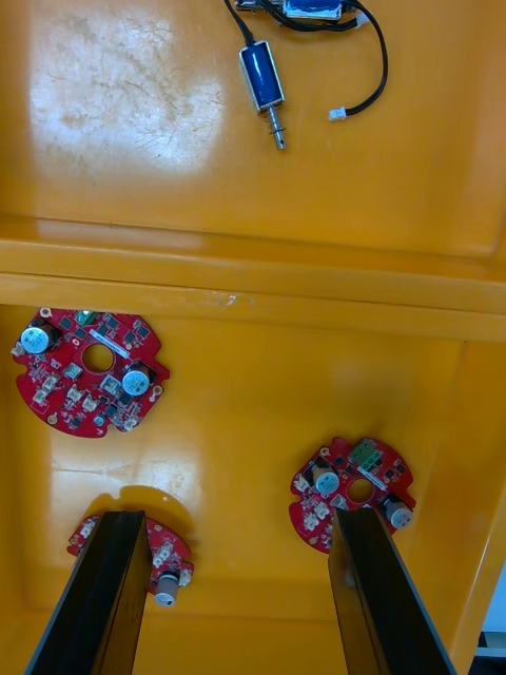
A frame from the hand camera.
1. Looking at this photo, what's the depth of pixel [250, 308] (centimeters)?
19
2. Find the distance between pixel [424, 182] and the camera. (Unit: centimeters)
24
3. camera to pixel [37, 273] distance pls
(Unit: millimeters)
189
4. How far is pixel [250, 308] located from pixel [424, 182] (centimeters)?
14
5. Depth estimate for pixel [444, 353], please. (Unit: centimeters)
27
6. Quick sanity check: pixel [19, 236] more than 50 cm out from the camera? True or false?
False.
